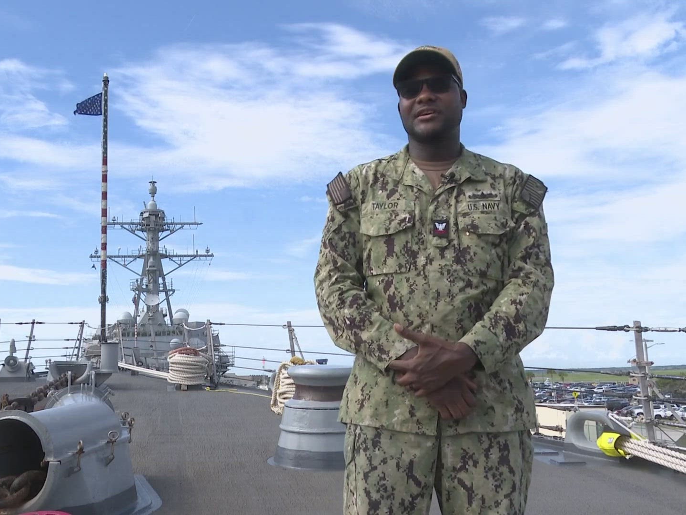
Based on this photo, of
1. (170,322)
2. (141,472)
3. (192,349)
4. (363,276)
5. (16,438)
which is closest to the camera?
(363,276)

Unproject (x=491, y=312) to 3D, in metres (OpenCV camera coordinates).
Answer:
(0.31, 0.12, 1.37)

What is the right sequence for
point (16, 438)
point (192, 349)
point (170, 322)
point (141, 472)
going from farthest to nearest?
point (170, 322) > point (192, 349) > point (141, 472) > point (16, 438)

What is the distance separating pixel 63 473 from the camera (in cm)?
222

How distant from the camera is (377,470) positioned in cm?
139

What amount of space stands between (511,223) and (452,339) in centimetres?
31

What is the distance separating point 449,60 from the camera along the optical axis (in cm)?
147

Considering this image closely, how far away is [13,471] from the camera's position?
2.50 metres

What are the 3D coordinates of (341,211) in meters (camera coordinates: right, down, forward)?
(0.00, -0.11, 1.55)

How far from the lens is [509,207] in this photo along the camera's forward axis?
4.99ft

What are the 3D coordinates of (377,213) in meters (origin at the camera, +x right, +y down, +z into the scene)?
(0.08, -0.10, 1.51)

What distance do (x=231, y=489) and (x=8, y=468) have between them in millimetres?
982

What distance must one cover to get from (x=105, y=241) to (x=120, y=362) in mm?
3928

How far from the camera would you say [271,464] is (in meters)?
3.51

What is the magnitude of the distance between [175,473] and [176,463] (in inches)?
9.6

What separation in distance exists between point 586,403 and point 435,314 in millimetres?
9347

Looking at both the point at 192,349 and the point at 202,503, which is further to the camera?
the point at 192,349

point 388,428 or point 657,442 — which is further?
point 657,442

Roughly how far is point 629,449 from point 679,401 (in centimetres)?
42

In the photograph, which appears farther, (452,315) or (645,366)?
(645,366)

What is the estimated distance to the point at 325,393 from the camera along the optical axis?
11.4 ft

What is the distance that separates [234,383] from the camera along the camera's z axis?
29.0ft

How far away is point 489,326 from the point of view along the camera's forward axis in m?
1.34
